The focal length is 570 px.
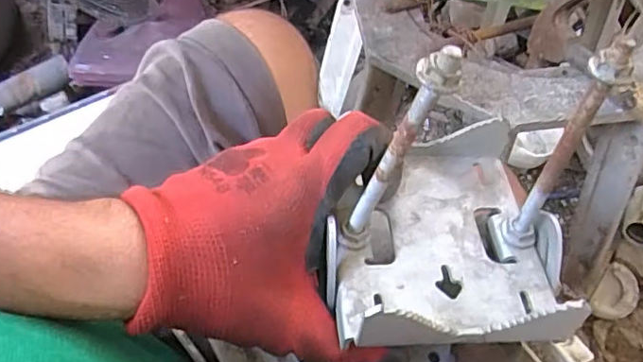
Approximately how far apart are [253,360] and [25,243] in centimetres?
14.3

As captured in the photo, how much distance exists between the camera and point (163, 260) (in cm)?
24.2

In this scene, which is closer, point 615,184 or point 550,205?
point 615,184

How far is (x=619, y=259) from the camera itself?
2.744 feet

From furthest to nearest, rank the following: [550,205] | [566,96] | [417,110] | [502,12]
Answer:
[550,205]
[502,12]
[566,96]
[417,110]

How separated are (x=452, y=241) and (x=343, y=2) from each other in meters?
0.519

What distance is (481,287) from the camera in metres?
0.269

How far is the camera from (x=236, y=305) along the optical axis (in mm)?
248

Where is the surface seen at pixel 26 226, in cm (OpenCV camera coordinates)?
(-12.3, 1.9, 24.1)

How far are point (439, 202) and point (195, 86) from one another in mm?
212

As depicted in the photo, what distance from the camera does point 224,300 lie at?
0.809 ft

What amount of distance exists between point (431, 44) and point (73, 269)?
1.509 feet

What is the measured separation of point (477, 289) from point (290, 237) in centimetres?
9.2

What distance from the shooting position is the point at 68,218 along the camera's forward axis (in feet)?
0.816

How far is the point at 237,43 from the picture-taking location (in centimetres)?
43.5

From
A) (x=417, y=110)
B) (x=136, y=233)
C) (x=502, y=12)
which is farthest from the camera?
(x=502, y=12)

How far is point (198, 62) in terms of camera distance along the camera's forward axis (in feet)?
1.390

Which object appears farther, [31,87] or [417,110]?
[31,87]

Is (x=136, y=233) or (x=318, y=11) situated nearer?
(x=136, y=233)

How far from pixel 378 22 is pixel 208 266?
1.491 ft

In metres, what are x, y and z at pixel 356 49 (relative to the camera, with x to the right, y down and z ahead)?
(0.048, -0.183, 0.789)

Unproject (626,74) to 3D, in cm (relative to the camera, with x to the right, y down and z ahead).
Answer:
(11.4, -4.0, 21.0)

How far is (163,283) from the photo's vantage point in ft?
0.791
